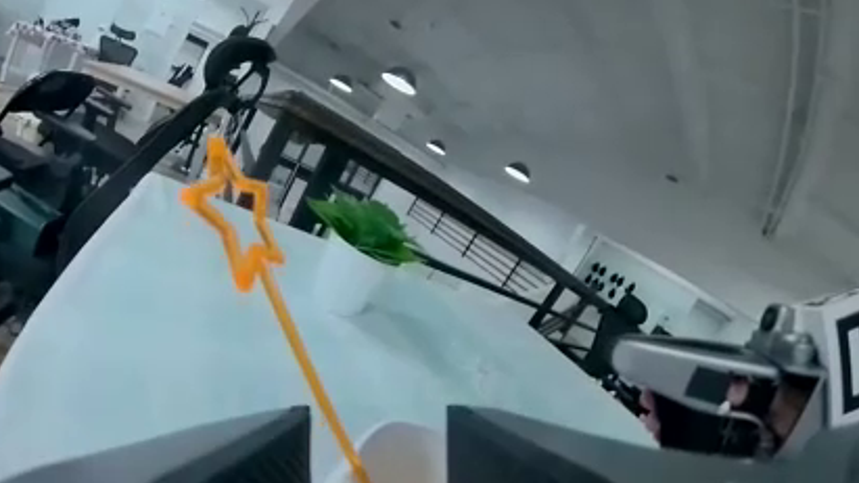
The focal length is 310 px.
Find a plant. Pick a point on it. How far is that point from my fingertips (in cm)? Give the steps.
Where the fingertips would meet: pixel (409, 397), depth ≈ 11.0 cm
Plant: pixel (370, 226), depth ≈ 39.0 cm
Forward = object depth - fingertip depth = 39.0 - 11.0 = 28.0 cm
Right of the fingertips ≈ -2.9 cm
Down from the fingertips ≈ -8.6 cm
Total distance = sqrt(forward^2 + right^2 + down^2) = sqrt(28.0^2 + (-2.9)^2 + (-8.6)^2) = 29.4 cm
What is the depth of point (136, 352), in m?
0.19
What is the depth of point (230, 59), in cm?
56.6
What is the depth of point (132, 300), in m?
0.23
